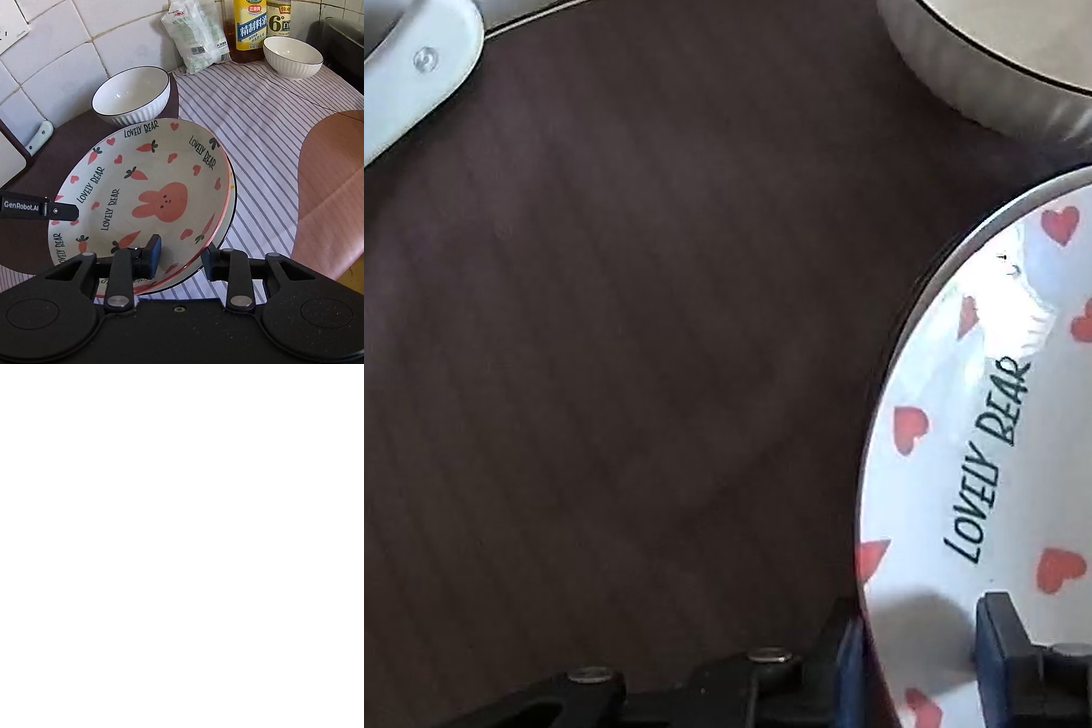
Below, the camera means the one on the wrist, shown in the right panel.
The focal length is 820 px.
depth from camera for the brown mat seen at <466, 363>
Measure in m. About 0.215 meters
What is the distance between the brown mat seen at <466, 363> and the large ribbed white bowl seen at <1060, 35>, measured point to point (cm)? About 20.4 centimeters
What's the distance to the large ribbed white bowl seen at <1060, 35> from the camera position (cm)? About 23.7 centimeters
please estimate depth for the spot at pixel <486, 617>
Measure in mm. About 192 millimeters
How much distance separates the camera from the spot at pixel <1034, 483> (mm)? About 170 millimeters
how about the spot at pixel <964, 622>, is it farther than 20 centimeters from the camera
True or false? False
